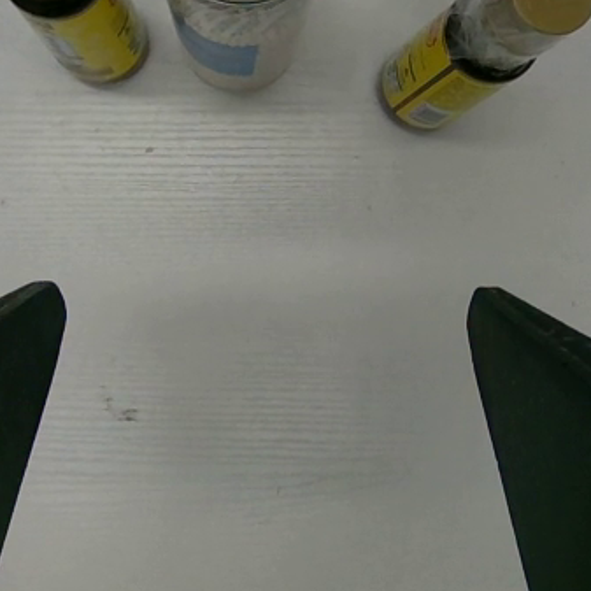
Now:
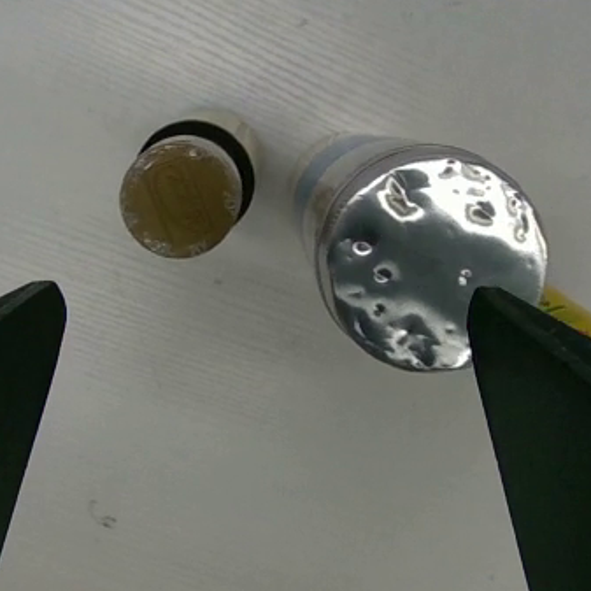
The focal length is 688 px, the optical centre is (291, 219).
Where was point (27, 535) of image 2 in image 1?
[59, 458]
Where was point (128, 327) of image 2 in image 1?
[85, 220]
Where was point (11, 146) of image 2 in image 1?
out of view
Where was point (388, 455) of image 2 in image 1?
[366, 258]
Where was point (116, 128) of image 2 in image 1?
[14, 48]
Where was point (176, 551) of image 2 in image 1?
[205, 424]
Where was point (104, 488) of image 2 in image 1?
[115, 384]
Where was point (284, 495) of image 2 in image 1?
[286, 331]
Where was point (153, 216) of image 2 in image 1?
out of view
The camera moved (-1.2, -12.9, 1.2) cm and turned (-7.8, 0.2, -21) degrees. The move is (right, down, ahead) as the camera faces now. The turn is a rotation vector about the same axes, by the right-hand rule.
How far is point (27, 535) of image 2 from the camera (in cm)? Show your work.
Same point in image 1: (59, 458)
Lens distortion: small
Without the rotation = (59, 458) rotated by (7.8, -0.2, 21) degrees = (11, 264)
Parallax in y = 264 - 535 = -271 px
Pixels from centre = 264 - 219 = 45 px
Depth = (focal length · move down - pixels from centre · move ahead) / parallax = (688 · (-12.9) - 45 · 1.2) / (-271) = (-8875.2 - 54) / (-271) = -8929.2 / (-271) = 32.9 cm
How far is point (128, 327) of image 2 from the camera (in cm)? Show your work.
Same point in image 1: (85, 220)
Lens distortion: small
Without the rotation = (85, 220) rotated by (7.8, -0.2, 21) degrees = (110, 52)
Parallax in y = 52 - 327 = -275 px
Pixels from centre = 52 - 219 = -167 px
Depth = (focal length · move down - pixels from centre · move ahead) / parallax = (688 · (-12.9) - (-167) · 1.2) / (-275) = (-8875.2 - (-200.4)) / (-275) = -8674.8 / (-275) = 31.5 cm
